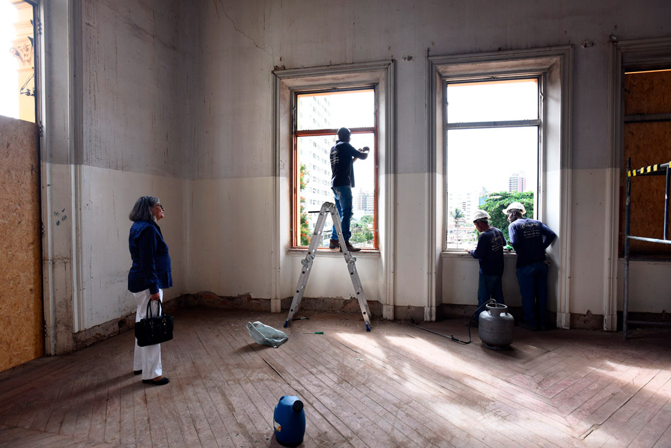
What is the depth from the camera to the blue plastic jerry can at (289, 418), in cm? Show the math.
Opposite edges: (289, 395), (289, 446)
Physical size across the line of sight: about 29.9 cm
Size in the image = 446 - 395 = 51 px
Focal length: about 340 px
Depth = focal length * physical size / size in the image = 340 * 29.9 / 51 = 199.3 cm
